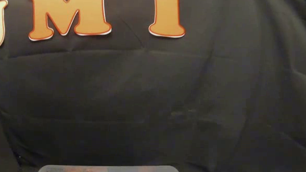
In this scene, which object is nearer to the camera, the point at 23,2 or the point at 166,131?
the point at 23,2

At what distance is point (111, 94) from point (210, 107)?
21.33 inches

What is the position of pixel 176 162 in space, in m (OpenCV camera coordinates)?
(0.181, 0.561, 1.024)

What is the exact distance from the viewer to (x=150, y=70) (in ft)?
2.616

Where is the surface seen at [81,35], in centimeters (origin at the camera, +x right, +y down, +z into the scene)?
(-29.8, -27.0, 69.1)

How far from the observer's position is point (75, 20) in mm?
662

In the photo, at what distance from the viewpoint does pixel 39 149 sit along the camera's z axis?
0.866 metres

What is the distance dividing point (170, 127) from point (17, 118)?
0.918m

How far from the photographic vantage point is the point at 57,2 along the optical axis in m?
0.610

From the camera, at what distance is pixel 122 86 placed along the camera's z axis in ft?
2.618

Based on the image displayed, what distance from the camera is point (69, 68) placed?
725mm

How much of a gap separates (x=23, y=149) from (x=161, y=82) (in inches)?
43.36

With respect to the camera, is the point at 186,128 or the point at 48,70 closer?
the point at 48,70

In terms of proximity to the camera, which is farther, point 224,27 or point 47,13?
point 224,27

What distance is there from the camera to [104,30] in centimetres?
70.4

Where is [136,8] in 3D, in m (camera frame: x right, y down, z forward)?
(-0.046, -0.403, 0.703)

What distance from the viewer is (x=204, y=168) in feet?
3.465

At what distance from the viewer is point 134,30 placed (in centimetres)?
73.0

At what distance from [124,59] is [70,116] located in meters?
0.436

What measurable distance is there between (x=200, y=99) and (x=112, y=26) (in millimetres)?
597

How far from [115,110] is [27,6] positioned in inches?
29.97
